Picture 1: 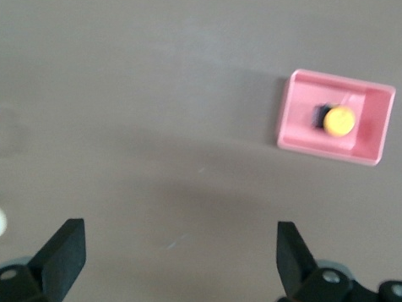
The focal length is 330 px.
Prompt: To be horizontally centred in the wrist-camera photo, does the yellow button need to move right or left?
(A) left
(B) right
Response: (A)

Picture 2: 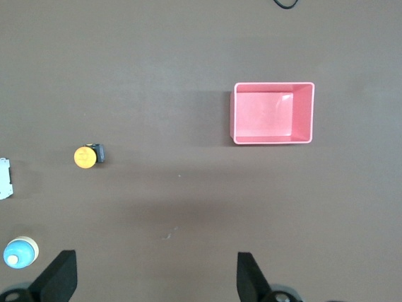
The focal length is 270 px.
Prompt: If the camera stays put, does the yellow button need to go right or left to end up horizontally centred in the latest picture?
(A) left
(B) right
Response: (B)

